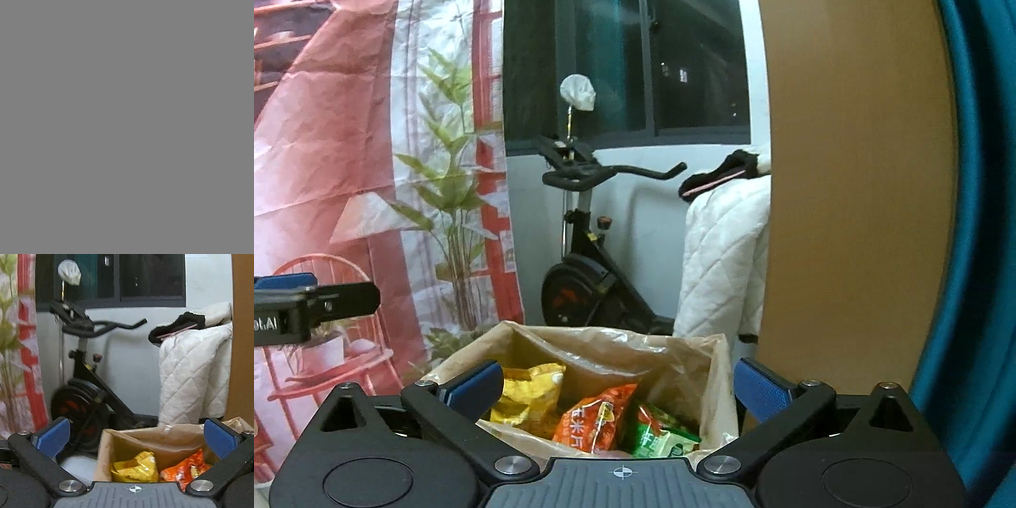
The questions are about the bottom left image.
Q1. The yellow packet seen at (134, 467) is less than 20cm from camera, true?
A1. no

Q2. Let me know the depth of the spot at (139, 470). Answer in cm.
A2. It's roughly 38.6cm from the lens.

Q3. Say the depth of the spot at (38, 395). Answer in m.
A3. Maybe 1.021m.

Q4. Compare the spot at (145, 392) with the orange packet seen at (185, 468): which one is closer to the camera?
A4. The orange packet seen at (185, 468) is the nearer one.

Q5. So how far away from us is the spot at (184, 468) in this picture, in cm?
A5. Close to 42.0cm.

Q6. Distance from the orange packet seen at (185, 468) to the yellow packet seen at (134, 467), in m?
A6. I get 0.108m.

